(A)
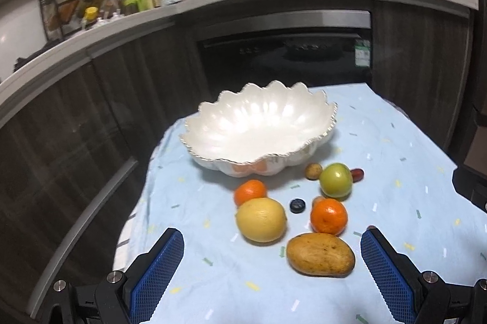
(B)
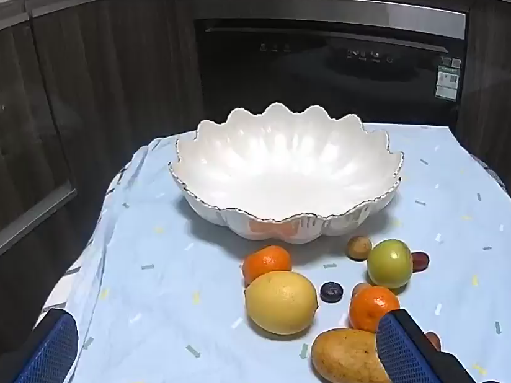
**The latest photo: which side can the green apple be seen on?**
right

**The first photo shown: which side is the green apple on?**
right

